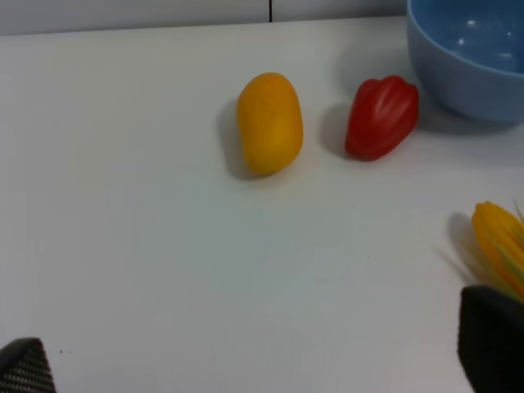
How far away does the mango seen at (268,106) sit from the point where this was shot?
403 millimetres
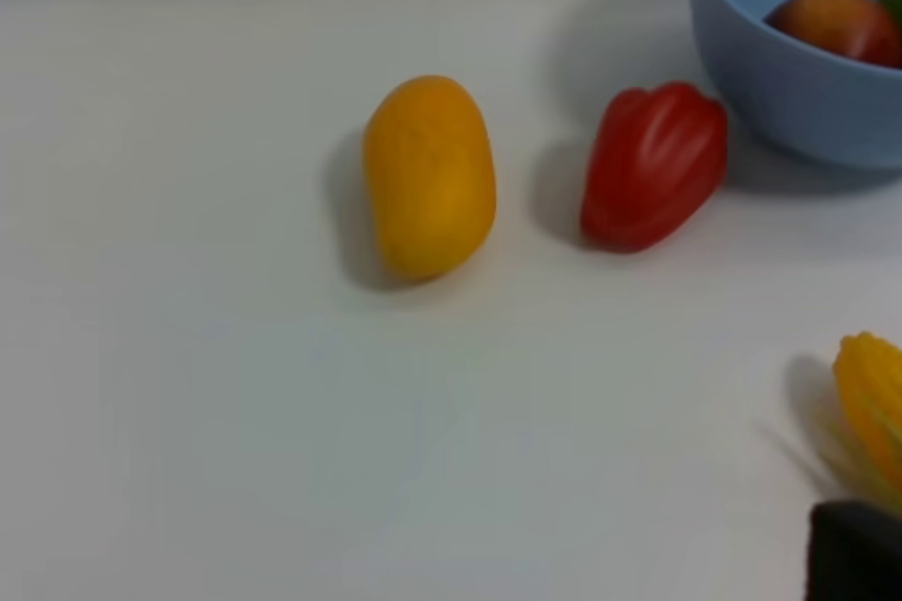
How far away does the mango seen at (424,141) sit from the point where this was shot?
404 millimetres
